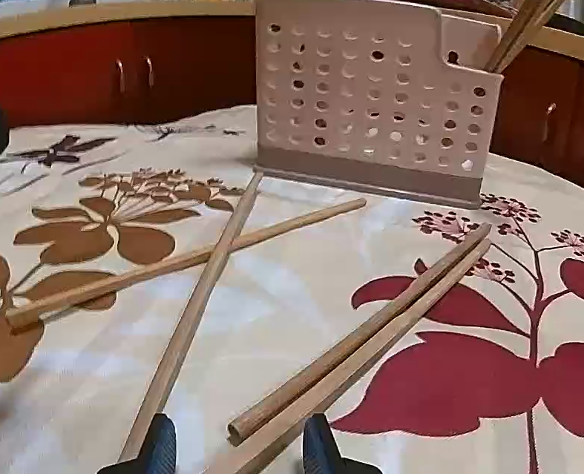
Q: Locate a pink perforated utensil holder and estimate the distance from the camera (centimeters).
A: (370, 96), 32.2 cm
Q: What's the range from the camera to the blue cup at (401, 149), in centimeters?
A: No blue cup visible.
